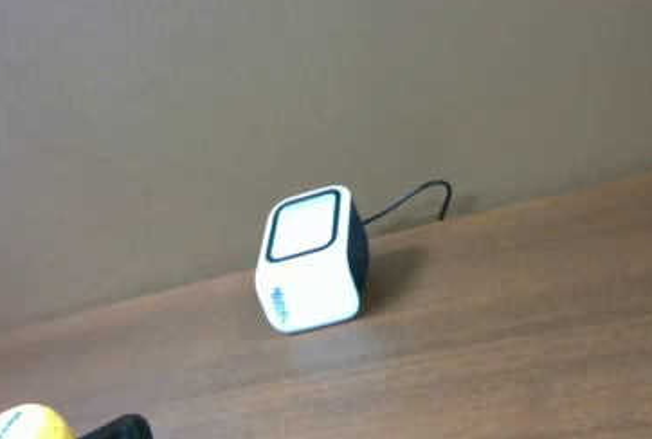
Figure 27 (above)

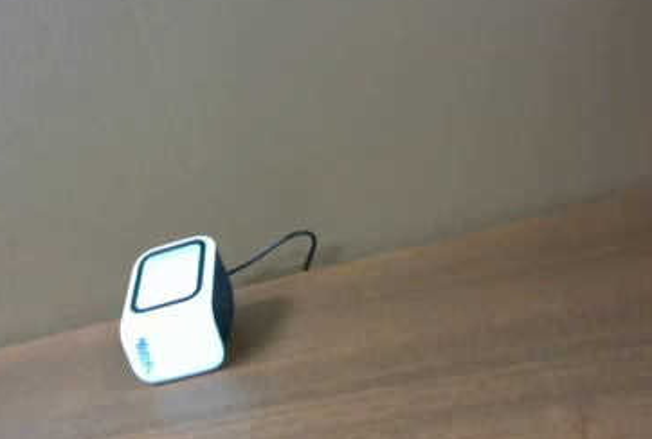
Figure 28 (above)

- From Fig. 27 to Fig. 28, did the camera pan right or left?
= right
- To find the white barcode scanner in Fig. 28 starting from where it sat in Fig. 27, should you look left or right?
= left
